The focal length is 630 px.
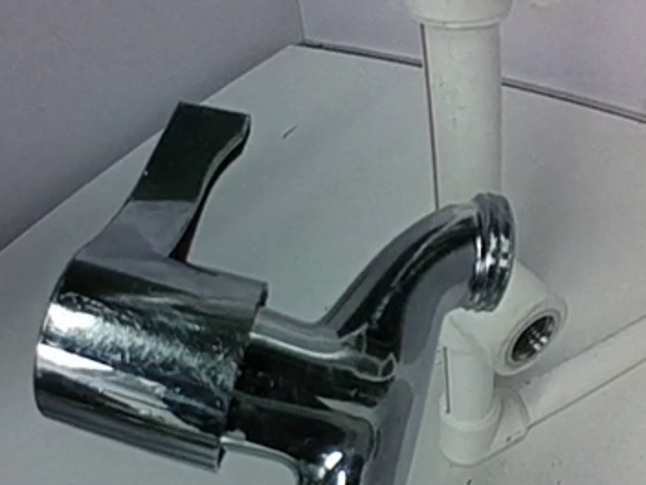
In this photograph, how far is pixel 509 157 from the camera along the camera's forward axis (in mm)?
578

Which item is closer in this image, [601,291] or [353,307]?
[353,307]

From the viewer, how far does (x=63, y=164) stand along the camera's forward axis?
0.657 m

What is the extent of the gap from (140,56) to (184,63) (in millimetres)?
66

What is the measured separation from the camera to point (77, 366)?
0.258 feet

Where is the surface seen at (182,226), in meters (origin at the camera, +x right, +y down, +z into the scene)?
(-0.023, -0.003, 0.104)

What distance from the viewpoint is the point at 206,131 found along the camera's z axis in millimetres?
124

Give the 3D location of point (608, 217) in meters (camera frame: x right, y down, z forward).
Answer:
(0.239, -0.024, 0.496)

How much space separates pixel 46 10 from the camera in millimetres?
579

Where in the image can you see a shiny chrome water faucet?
[289,375]

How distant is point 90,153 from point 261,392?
66.4cm

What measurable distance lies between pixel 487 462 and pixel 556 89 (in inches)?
19.06

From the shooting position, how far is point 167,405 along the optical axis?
78mm

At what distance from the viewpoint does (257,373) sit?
0.080 meters

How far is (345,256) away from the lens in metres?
0.506

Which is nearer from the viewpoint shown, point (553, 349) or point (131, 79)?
point (553, 349)

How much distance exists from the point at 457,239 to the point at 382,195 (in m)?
0.464

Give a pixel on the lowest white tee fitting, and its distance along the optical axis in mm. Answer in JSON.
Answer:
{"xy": [527, 335], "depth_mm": 237}

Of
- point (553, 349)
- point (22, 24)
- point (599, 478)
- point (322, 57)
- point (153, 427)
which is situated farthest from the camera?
point (322, 57)
